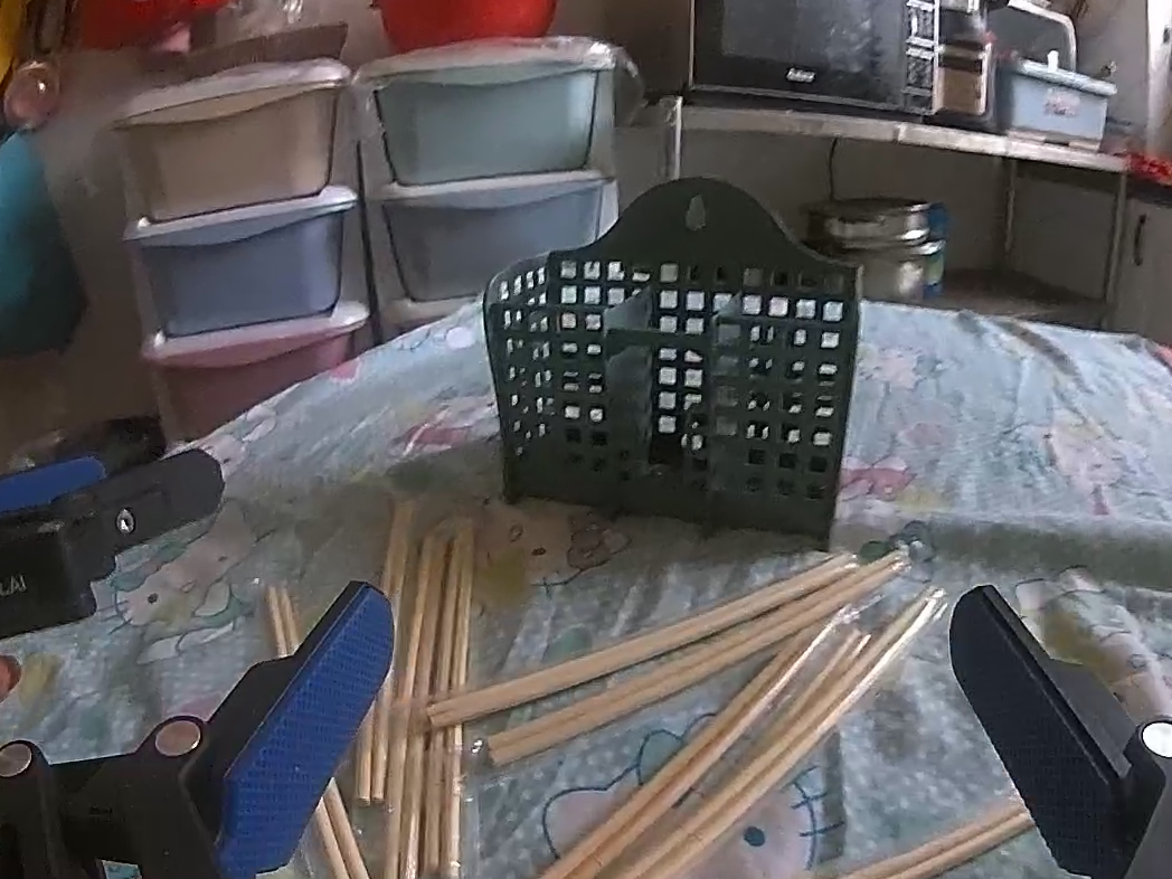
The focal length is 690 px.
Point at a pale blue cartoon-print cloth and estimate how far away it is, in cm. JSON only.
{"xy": [1071, 452], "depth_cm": 39.2}
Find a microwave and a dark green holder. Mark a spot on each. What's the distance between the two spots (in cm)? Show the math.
Microwave: pixel (803, 16), depth ≈ 88.8 cm
Dark green holder: pixel (680, 385), depth ≈ 31.4 cm
Offset across the image ≈ 59.4 cm
Depth offset = 88.8 − 31.4 = 57.4 cm
Distance = √(offset across the image² + depth offset²) = √(59.4² + 57.4²) = 82.6 cm
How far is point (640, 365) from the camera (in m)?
0.31
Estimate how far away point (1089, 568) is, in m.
0.28
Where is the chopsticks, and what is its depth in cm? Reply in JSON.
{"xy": [701, 758], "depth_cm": 19.7}
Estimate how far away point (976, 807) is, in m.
0.17
